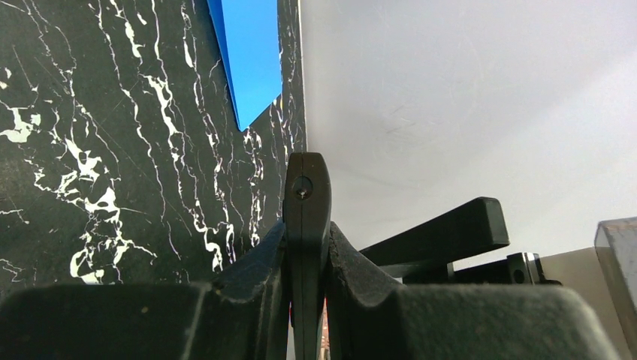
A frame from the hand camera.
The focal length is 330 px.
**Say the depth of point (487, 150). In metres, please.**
approximately 0.683 m

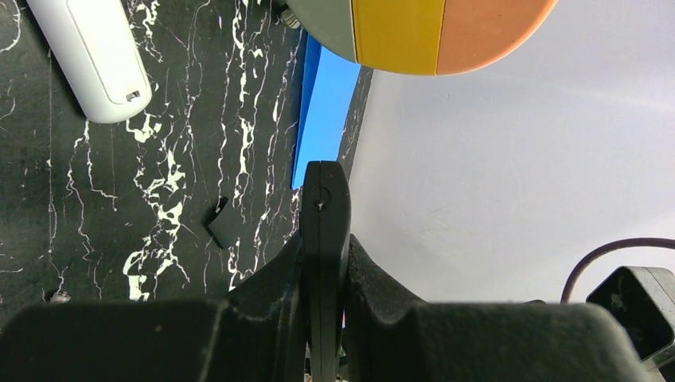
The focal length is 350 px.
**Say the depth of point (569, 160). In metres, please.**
approximately 0.649 m

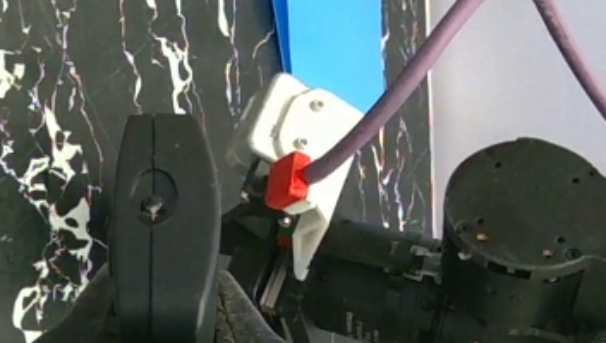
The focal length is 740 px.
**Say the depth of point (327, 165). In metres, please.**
approximately 0.293 m

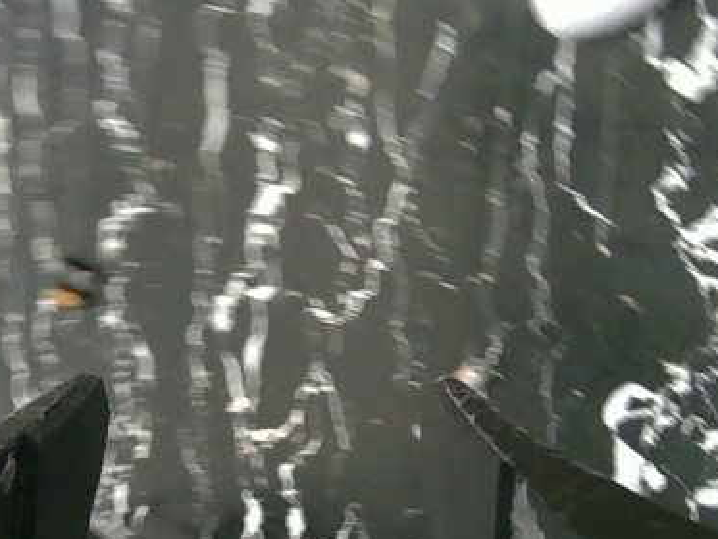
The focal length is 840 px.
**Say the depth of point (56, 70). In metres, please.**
approximately 0.502 m

